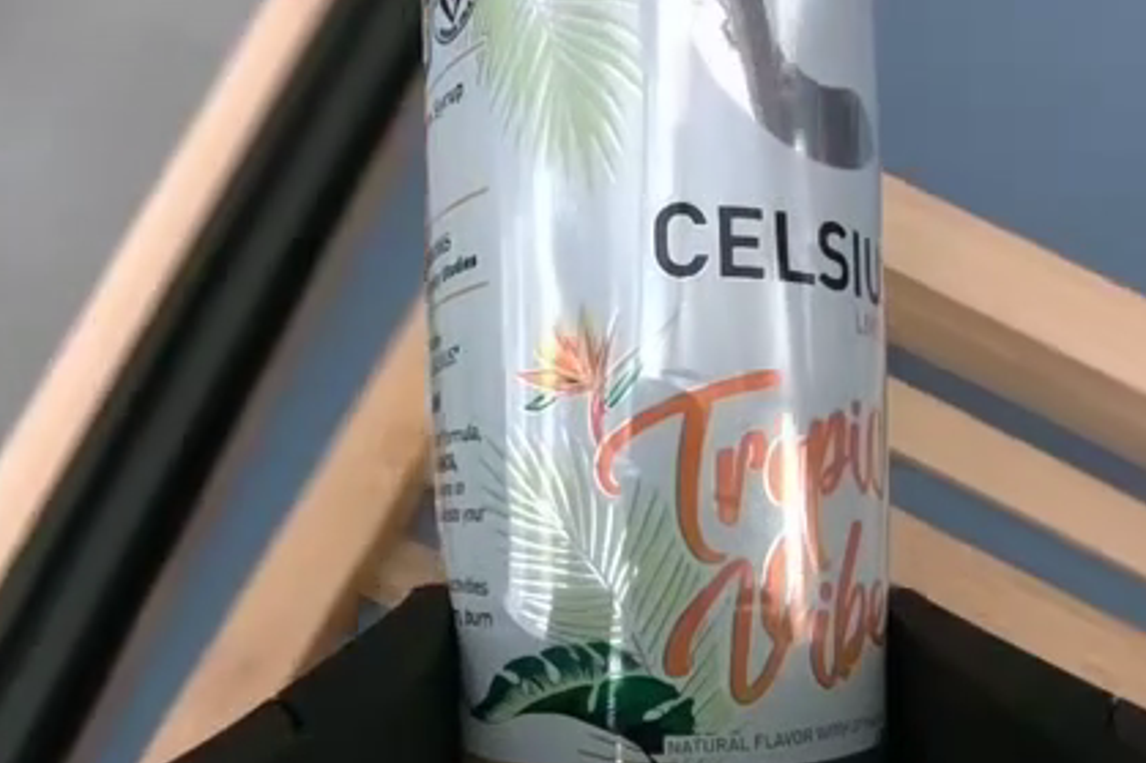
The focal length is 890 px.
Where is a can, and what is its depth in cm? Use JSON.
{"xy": [652, 162], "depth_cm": 8.3}
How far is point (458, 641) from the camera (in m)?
0.092
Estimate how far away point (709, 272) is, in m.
0.083
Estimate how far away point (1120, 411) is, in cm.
18.6
